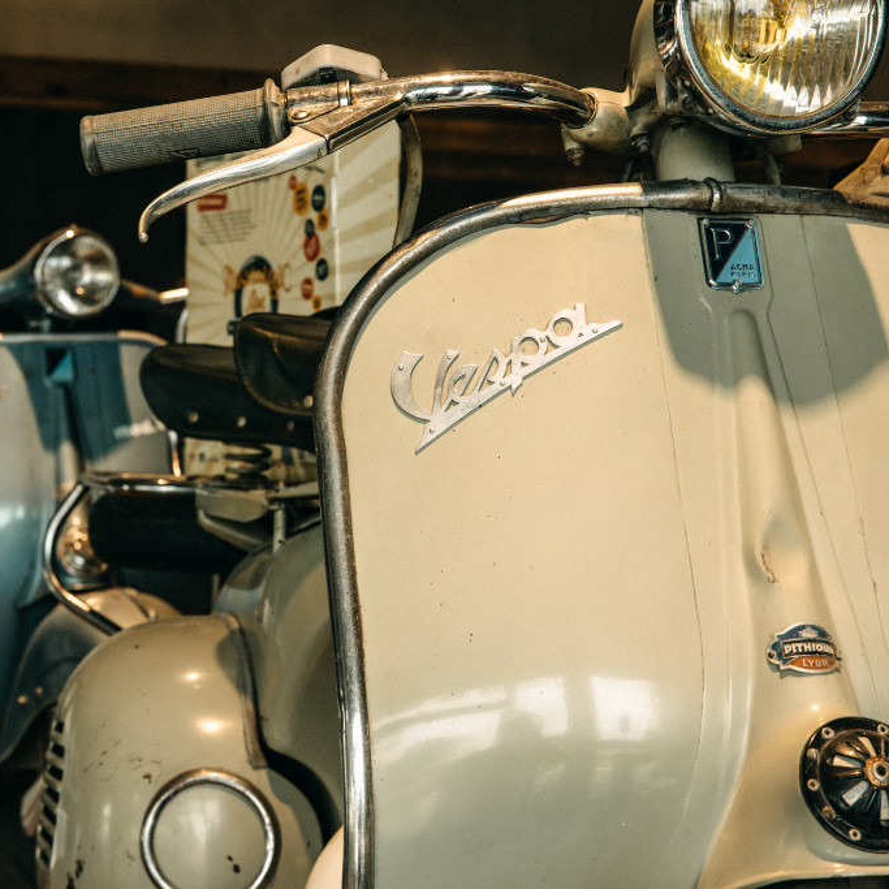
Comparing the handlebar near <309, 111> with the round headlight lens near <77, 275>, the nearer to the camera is the handlebar.
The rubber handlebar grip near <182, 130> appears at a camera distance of 1.23 m.
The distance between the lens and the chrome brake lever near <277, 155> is 1.18 m.
